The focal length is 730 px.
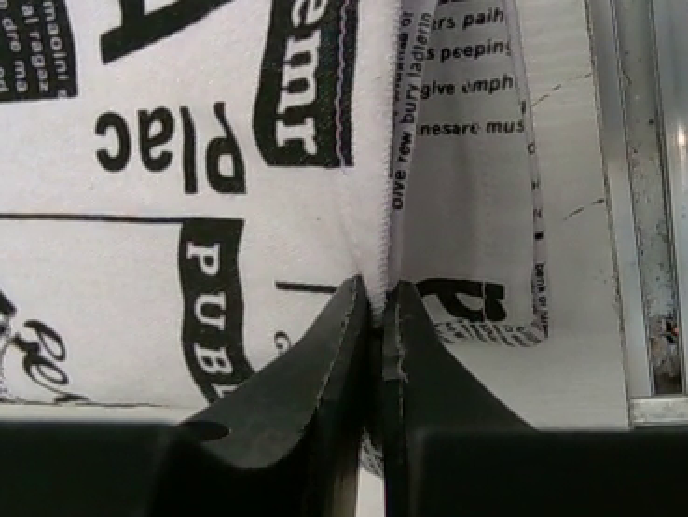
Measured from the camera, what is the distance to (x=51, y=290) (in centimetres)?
22.3

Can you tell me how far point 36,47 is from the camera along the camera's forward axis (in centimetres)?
20.3

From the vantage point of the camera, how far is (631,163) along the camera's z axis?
7.94 inches

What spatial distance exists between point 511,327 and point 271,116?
0.278 ft

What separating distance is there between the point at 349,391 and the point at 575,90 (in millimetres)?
118

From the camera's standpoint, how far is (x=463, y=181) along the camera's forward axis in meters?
0.183

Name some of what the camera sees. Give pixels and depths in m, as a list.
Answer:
- trousers [151, 114]: 0.194 m
- metal rail [662, 75]: 0.188 m

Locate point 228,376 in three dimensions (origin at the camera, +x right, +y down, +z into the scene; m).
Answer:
(-0.031, 0.032, 0.207)

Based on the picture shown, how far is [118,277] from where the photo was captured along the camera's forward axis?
21.2 centimetres

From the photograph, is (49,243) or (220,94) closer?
(220,94)

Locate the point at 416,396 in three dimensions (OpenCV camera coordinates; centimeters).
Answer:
(0.9, 1.6, 8.8)

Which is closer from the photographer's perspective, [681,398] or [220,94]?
[220,94]

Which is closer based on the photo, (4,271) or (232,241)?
(232,241)

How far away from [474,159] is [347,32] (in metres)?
0.047

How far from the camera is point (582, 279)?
0.641ft

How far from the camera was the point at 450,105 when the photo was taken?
176 mm

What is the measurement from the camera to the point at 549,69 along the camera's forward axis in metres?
0.176

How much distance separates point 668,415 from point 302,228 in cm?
13.1
